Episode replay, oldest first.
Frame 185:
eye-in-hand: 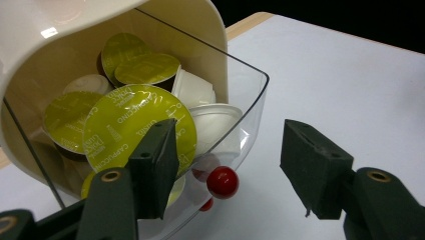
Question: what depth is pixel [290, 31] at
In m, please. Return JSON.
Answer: {"estimate_m": 0.493}

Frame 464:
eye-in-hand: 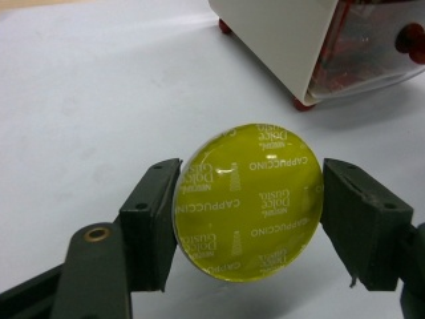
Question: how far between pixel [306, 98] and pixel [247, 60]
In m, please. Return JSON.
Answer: {"estimate_m": 0.085}

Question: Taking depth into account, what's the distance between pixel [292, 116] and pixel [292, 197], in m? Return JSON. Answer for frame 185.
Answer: {"estimate_m": 0.124}

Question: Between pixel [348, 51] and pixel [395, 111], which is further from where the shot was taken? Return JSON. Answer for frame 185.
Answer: {"estimate": "pixel [348, 51]"}

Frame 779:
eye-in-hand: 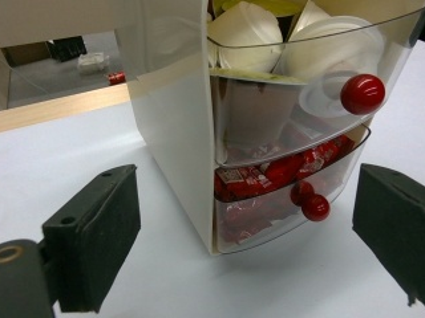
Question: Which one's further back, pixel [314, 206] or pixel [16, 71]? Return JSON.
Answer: {"estimate": "pixel [16, 71]"}

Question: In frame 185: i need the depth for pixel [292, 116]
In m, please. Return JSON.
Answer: {"estimate_m": 0.318}

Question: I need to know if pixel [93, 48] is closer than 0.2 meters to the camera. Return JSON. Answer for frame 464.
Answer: {"estimate": false}

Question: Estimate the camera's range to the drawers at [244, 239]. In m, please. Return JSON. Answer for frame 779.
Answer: {"estimate_m": 0.188}

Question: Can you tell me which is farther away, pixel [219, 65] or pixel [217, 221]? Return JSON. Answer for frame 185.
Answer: {"estimate": "pixel [217, 221]"}

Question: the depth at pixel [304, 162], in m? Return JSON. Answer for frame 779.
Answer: {"estimate_m": 0.183}

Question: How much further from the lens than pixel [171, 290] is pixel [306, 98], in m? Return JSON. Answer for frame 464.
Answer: {"estimate_m": 0.054}

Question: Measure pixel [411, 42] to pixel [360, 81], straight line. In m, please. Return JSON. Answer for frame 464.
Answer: {"estimate_m": 0.034}

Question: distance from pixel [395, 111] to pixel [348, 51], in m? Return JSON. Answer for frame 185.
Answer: {"estimate_m": 0.164}

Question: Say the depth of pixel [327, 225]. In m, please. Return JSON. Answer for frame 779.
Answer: {"estimate_m": 0.231}

